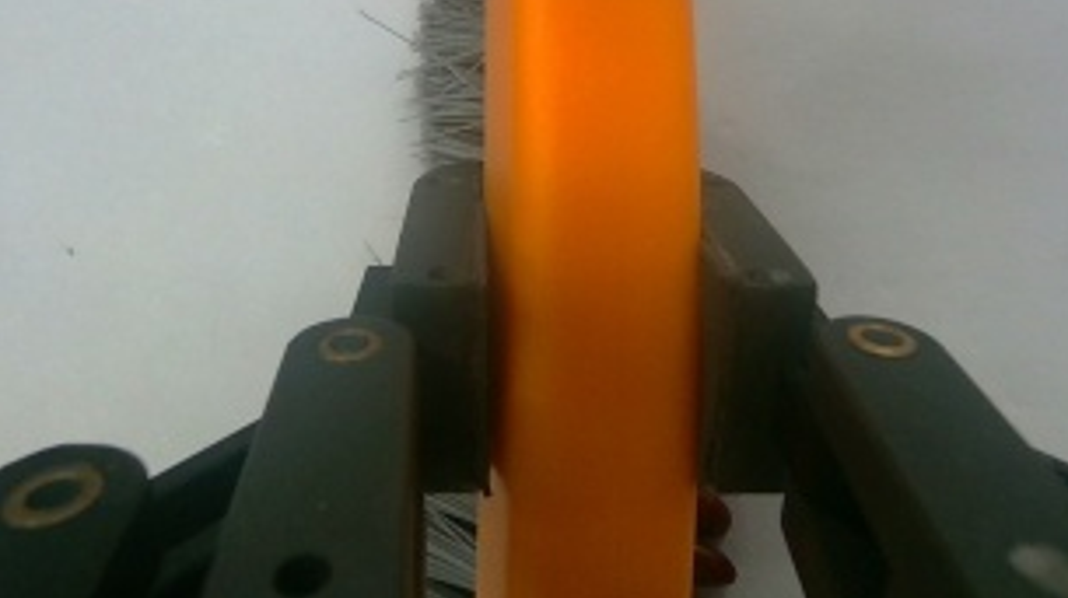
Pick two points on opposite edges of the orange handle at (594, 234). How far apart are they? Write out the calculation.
Physical size ≈ 2.2 cm
Edge pixels: (490, 232), (697, 236)
Apparent size = √((697 - 490)² + (236 - 232)²) = 207 px
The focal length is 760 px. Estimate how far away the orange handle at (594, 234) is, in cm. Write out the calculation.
Distance from the camera = focal length × physical size / apparent size = 760 × 2.2 / 207 = 8.1 cm
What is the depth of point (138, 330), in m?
0.163
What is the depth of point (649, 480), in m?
0.080
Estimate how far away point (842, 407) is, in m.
0.065
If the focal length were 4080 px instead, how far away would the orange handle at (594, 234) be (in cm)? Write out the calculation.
Distance from the camera = focal length × physical size / apparent size = 4080 × 2.2 / 207 = 43.4 cm
